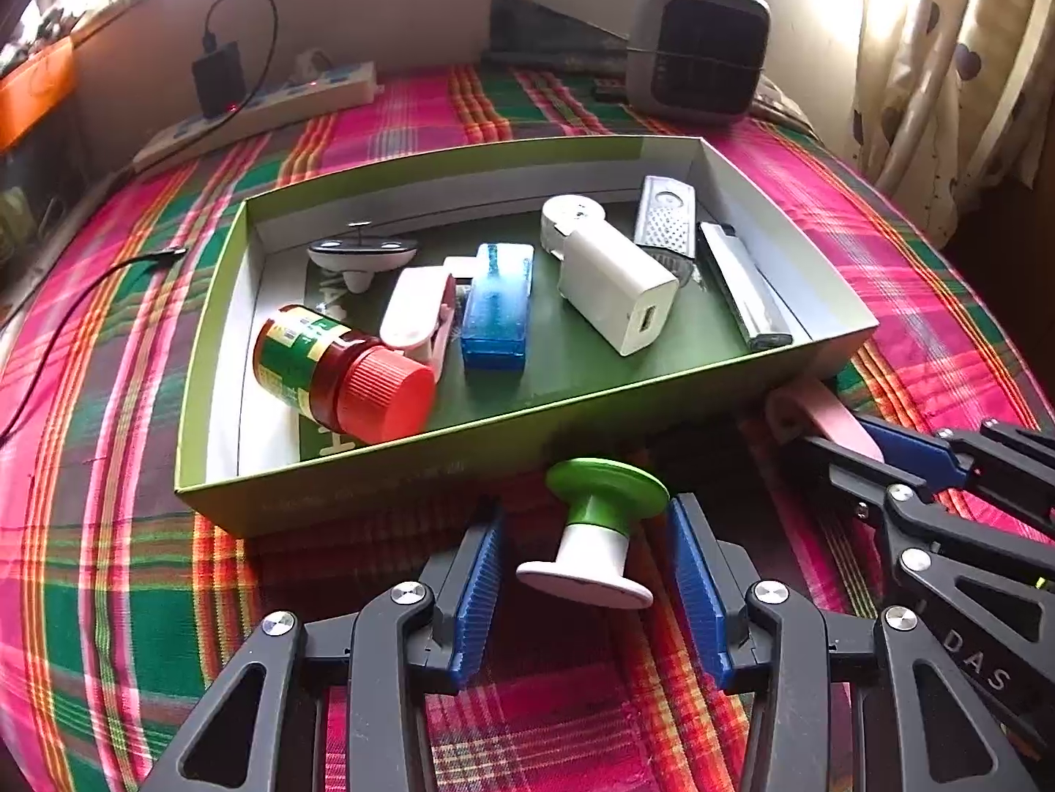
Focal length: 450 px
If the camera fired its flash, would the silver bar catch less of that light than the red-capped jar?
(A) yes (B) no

A

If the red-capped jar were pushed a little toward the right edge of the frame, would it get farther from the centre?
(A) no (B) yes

A

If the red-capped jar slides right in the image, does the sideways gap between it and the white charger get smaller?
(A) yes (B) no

A

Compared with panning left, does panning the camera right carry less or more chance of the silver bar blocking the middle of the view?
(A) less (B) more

B

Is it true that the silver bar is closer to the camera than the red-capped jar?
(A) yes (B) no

B

